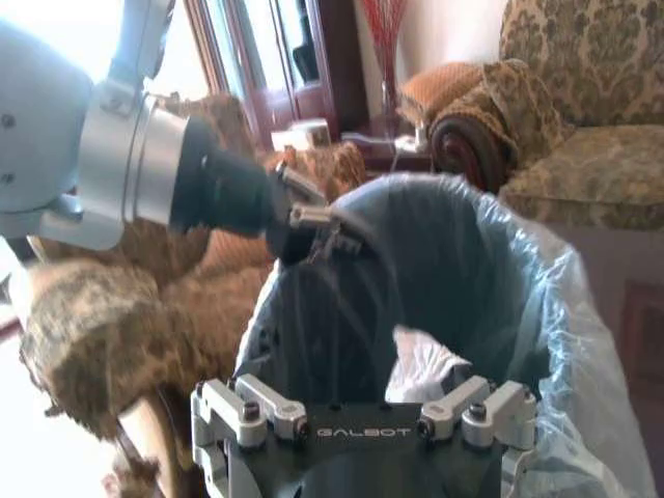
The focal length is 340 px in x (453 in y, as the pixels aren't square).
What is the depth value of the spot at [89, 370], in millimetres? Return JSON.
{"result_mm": 829}
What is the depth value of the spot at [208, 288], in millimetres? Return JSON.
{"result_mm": 1354}
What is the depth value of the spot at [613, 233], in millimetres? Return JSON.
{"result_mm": 905}
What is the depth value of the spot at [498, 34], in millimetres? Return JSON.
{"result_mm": 2090}
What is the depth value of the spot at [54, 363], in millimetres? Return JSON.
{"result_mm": 818}
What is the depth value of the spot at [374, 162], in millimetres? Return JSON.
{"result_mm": 1985}
